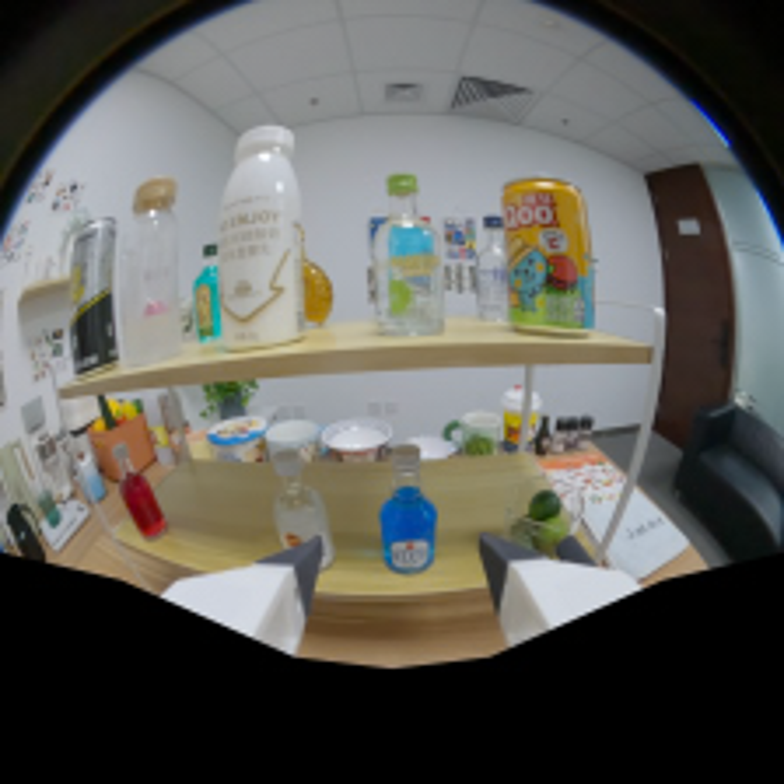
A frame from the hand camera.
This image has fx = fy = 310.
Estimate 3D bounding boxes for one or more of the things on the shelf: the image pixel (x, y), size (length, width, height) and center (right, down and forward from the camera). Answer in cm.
blue liquid bottle: [407, 519], [3.3, 2.9, 9.8], [1.1, 8.9, 19.1] cm

